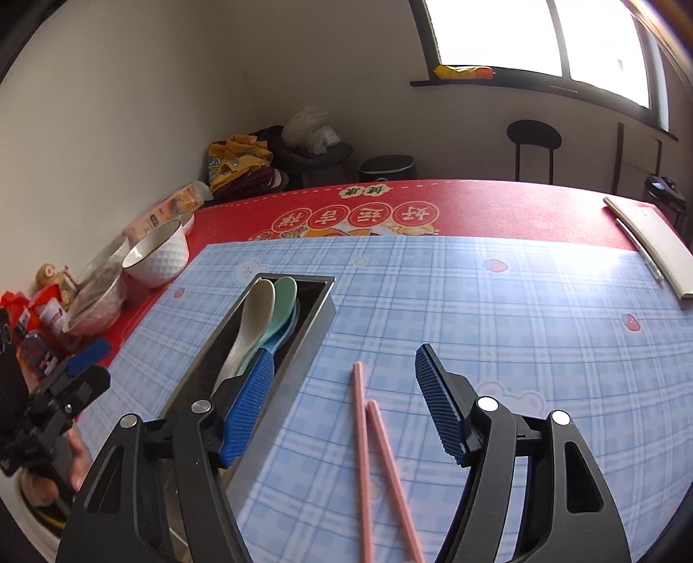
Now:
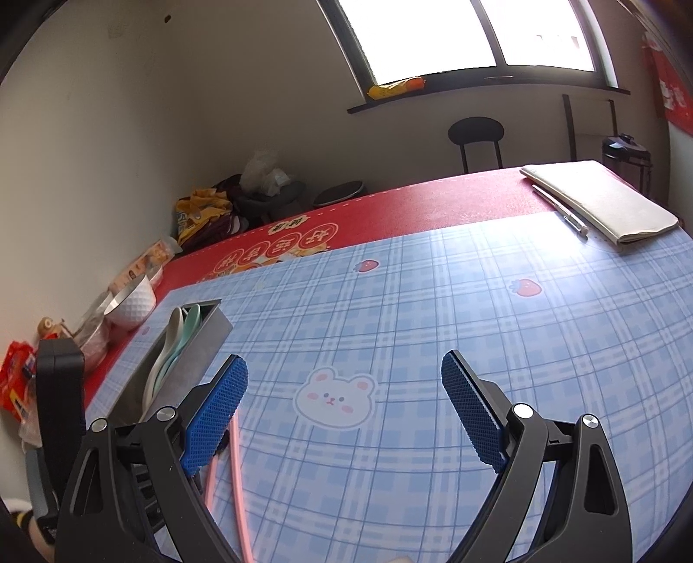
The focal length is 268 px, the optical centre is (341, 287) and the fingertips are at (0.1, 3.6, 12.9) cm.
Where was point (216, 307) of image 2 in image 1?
[328, 288]
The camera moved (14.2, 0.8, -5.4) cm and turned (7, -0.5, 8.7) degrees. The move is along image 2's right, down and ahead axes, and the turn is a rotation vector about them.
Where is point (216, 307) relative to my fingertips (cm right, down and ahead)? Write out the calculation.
In image 1: (328, 288)
Lens distortion: too large to triangulate
Depth by eye ≈ 29.4 cm
Right of the camera ≈ -14.9 cm
Down from the camera ≈ 2.3 cm
From the fingertips = (right, down, depth) - fingertips = (-14.9, 2.3, 29.4) - (0.1, 3.6, 12.9) = (-15.0, -1.3, 16.5) cm
Would the fingertips close on that exact spot? no
